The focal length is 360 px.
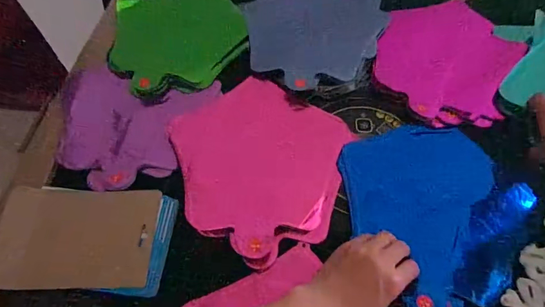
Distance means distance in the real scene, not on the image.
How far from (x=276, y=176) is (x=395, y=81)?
9.90 inches

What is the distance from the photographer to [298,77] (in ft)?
1.738

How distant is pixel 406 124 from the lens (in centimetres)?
52.5

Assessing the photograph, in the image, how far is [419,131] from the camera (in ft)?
1.695

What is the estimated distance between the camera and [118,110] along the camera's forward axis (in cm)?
51.3

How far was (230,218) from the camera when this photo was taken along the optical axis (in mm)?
440

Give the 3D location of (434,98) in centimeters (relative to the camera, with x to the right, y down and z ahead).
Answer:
(24.5, -8.4, 54.3)

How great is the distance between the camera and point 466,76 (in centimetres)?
55.8

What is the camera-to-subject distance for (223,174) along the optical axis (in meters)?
0.477

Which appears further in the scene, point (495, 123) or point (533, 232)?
point (495, 123)

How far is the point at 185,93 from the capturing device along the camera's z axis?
551 millimetres

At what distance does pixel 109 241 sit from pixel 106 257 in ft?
0.053

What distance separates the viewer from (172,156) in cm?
49.9

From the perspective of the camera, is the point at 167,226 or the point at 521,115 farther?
the point at 521,115

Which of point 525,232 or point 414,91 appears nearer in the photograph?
point 525,232

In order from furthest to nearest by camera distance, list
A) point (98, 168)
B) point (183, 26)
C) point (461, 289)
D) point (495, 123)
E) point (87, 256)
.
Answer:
point (183, 26), point (495, 123), point (98, 168), point (461, 289), point (87, 256)

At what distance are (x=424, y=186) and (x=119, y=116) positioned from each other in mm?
432

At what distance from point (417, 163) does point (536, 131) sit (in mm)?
174

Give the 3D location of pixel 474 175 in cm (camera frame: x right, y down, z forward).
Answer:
(27.1, 2.8, 49.1)

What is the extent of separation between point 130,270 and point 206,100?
26.0cm

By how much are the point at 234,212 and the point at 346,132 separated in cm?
19.4

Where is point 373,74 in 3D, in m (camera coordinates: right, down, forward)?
(0.158, -0.125, 0.559)

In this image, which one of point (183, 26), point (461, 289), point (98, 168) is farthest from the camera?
point (183, 26)
